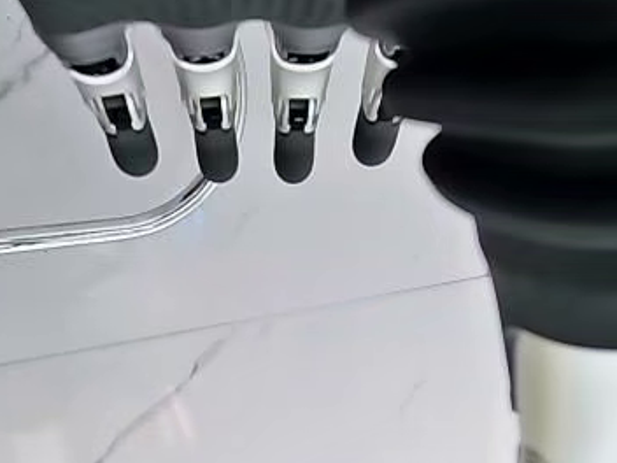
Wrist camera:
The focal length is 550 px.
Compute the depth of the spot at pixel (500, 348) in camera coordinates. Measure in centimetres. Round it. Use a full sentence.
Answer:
The depth of the spot at pixel (500, 348) is 78 cm.
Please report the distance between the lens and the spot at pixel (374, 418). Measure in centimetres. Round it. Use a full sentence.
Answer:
The spot at pixel (374, 418) lies at roughly 71 cm from the camera.
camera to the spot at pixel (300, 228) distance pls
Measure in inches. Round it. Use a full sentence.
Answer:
In this image, the depth of the spot at pixel (300, 228) is roughly 25 in.
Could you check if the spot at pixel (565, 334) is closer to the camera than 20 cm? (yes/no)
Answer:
yes
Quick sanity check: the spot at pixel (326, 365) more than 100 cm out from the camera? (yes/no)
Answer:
no
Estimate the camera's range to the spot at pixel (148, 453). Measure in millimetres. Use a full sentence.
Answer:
The distance between the lens and the spot at pixel (148, 453) is 587 mm.
